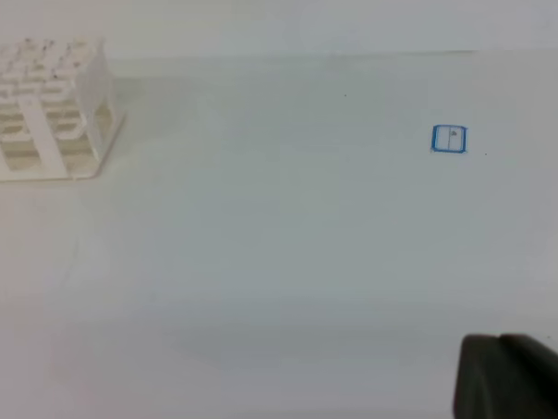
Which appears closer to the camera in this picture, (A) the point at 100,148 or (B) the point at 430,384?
(B) the point at 430,384

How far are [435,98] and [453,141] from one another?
3.00 inches

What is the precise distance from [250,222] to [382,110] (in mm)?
199

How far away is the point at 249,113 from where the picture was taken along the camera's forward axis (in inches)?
21.64

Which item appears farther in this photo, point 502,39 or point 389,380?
point 502,39

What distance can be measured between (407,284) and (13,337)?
0.839 feet

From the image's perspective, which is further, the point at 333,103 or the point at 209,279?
the point at 333,103

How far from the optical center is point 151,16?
614 millimetres

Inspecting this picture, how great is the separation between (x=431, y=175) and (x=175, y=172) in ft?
0.704

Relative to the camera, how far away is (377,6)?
0.607 meters

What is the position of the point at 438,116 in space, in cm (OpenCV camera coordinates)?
(14.9, -8.7, 53.6)

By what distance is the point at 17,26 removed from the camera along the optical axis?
2.035 ft

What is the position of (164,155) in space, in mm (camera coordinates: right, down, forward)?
(-101, -47, 497)

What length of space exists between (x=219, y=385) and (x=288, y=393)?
0.040 metres

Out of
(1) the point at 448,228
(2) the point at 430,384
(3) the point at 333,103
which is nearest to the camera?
(2) the point at 430,384

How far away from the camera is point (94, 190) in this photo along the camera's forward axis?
46.2 centimetres

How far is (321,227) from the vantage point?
42.2cm

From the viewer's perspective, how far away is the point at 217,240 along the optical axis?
413 millimetres

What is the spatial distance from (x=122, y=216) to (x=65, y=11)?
29.8 cm

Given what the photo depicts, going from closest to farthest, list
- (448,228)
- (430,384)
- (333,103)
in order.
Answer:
(430,384) < (448,228) < (333,103)

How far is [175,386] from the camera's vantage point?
320 mm

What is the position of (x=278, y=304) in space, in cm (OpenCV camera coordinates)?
(0.0, 6.2, 36.5)

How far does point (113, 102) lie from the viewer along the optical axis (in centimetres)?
52.4
